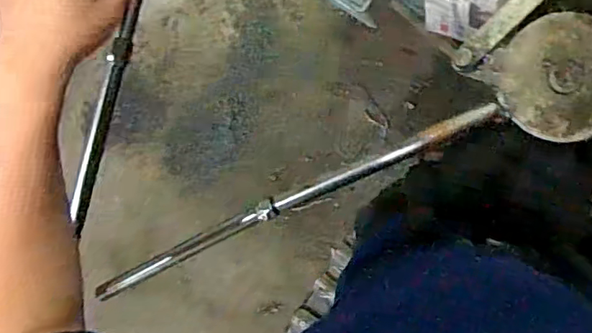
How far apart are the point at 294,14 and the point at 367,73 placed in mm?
249

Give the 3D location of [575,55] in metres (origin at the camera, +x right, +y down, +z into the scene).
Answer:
(0.218, -0.087, 0.406)

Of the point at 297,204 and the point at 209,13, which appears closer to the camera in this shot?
the point at 297,204

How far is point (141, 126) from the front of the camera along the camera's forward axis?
4.348ft

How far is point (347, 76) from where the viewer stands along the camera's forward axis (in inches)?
54.54

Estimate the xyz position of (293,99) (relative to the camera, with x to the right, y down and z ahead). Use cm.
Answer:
(-0.5, -16.9, 139.4)

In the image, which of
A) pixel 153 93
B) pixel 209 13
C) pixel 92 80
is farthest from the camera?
pixel 209 13

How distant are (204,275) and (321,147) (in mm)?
429

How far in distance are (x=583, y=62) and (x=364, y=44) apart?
3.232 feet

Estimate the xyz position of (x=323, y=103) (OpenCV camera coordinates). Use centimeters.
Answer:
(7.1, -16.1, 140.8)

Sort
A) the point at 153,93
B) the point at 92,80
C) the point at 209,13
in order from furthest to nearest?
the point at 209,13
the point at 153,93
the point at 92,80

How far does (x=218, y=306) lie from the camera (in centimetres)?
140.5

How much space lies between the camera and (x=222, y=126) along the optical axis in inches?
53.51

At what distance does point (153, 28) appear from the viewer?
1.399 metres

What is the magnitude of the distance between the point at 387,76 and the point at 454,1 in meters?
0.654

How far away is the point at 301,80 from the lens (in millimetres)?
1384

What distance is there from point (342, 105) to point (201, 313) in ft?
2.056

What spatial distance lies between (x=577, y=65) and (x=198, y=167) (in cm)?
106.5

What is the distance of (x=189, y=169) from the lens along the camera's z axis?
1360 mm

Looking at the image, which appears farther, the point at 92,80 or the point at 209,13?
the point at 209,13

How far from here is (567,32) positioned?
410 millimetres

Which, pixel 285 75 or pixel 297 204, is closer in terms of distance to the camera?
pixel 297 204

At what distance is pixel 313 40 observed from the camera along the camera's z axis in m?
1.362
